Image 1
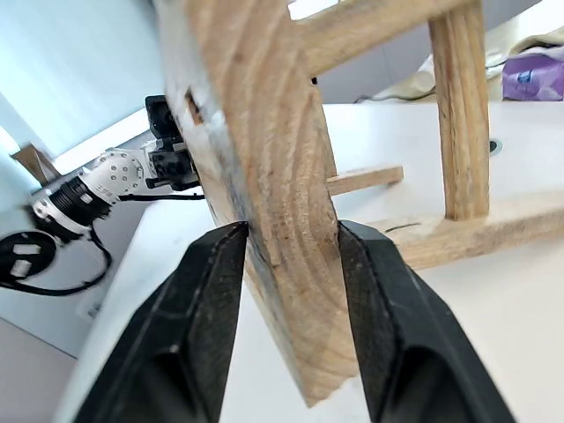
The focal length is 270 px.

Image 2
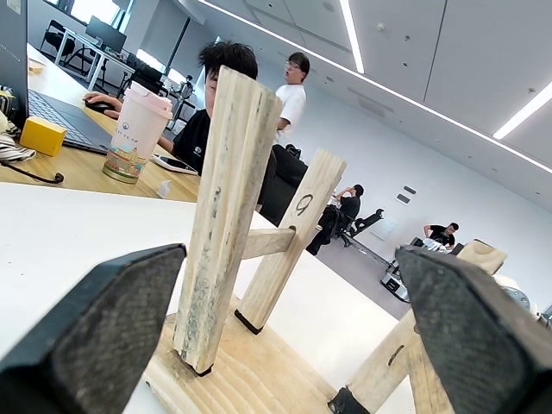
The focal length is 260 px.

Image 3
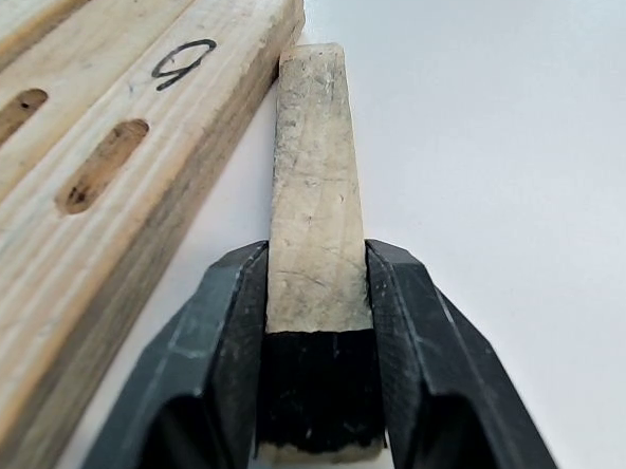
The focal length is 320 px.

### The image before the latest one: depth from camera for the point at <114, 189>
roughly 18.4 in

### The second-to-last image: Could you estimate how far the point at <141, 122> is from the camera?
roughly 19.5 in

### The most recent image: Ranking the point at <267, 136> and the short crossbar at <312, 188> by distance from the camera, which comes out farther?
the point at <267, 136>

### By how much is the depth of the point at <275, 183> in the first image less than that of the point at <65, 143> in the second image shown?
16.1 in

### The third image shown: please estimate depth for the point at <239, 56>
roughly 4.7 in

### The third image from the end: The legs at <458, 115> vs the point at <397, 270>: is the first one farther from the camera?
yes

